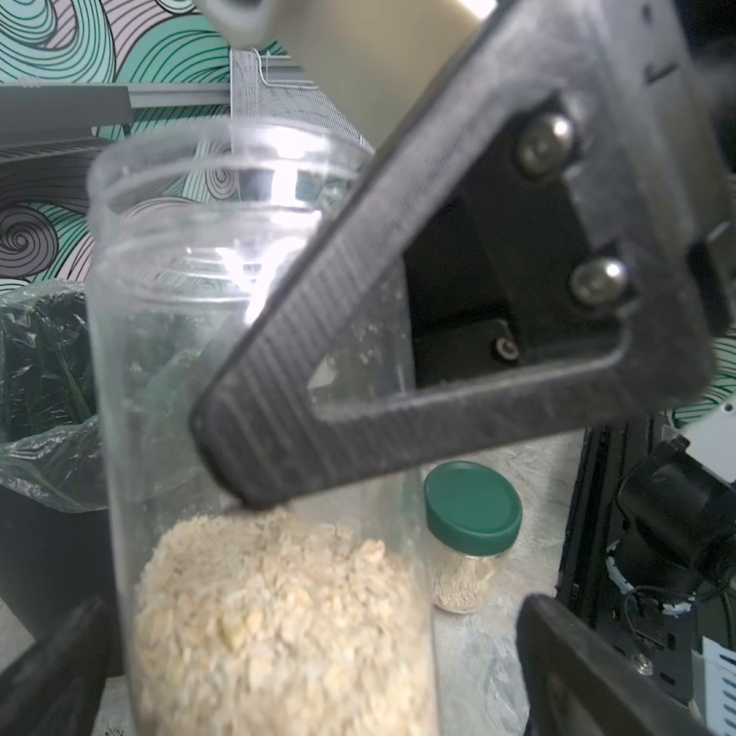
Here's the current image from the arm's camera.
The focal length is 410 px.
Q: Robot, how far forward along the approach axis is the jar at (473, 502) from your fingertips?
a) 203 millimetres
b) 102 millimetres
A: a
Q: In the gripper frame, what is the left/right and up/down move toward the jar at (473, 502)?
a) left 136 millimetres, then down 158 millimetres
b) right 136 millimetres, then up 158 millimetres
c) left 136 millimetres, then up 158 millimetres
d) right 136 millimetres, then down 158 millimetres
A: d
